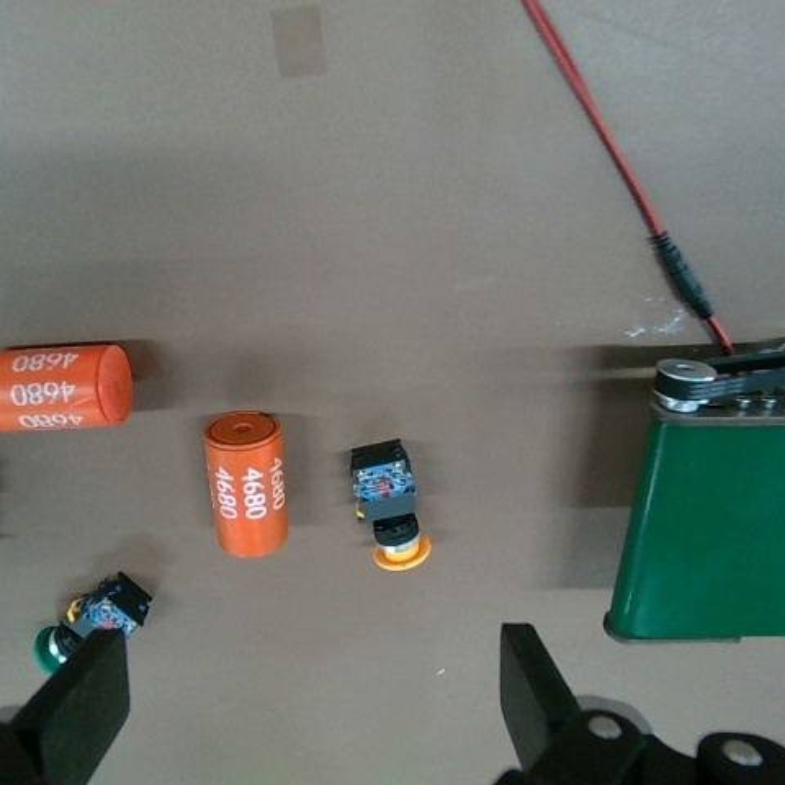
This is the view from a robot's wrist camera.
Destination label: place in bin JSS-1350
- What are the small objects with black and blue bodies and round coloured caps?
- Push-button switches
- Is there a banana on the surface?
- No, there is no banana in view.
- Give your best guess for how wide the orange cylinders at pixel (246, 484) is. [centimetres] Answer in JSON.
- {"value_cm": 4.4}
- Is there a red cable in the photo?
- Yes, a red cable comes down from the top of the photo.
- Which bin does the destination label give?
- Bin JSS-1350
